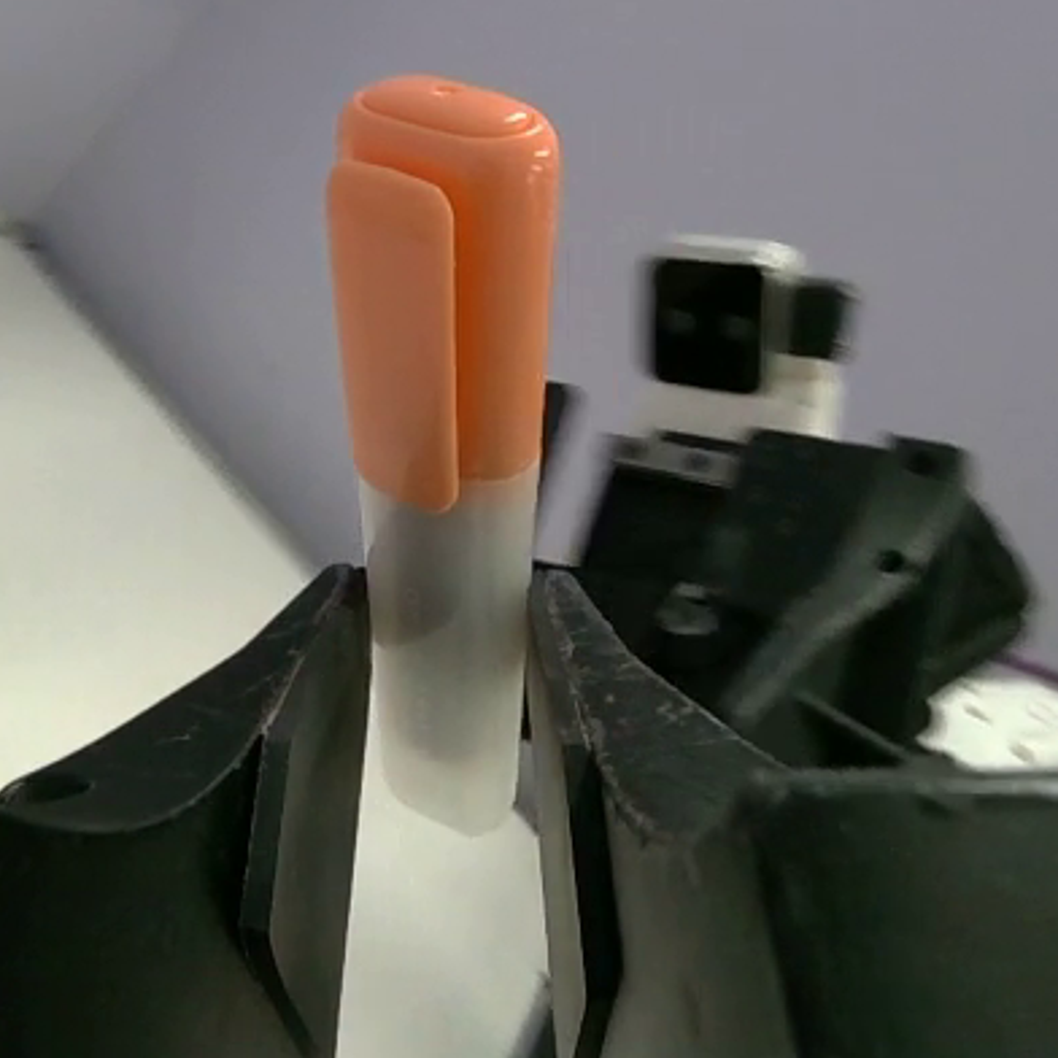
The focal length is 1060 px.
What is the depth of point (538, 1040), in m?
0.63
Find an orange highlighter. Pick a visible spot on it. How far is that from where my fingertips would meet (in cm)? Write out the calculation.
Where the fingertips would meet: pixel (449, 589), depth ≈ 14.9 cm
Orange highlighter: pixel (443, 187), depth ≈ 10.2 cm
Ahead = object depth - fingertip depth = 10.2 - 14.9 = -4.7 cm
Right of the fingertips ≈ 0.1 cm
Down from the fingertips ≈ -4.4 cm
Straight-line distance = √(ahead² + right² + down²) = √((-4.7)² + 0.1² + (-4.4)²) = 6.4 cm
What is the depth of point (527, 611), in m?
0.14
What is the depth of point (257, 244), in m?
0.89
